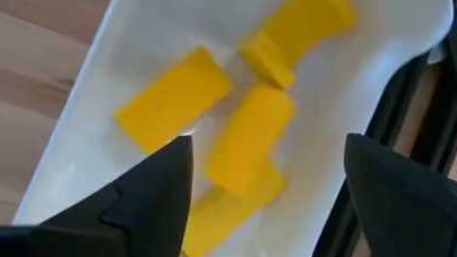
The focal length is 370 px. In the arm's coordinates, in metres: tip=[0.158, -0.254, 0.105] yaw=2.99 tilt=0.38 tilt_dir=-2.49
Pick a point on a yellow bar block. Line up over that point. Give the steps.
Yellow bar block: pixel (193, 84)
Where the gripper would land: (207, 104)
Offset right in the image ≈ -0.008 m
Offset up in the image ≈ 0.012 m
Image right, in the arm's axes = (cos(yaw), sin(yaw)) = (cos(2.99), sin(2.99)) = (-0.989, 0.151)
Image up, in the arm's axes = (-sin(yaw), cos(yaw)) = (-0.151, -0.989)
Move = offset right × image right + offset up × image up = -0.008 × (-0.989, 0.151) + 0.012 × (-0.151, -0.989) = (0.006, -0.013) m
Goal = tip + move = (0.158, -0.254) + (0.006, -0.013) = (0.164, -0.267) m
Length of the move = √(0.006² + (-0.013)²) = 0.014 m
Lined up to begin with (within 0.02 m)? 0.014 < 0.02, so yes
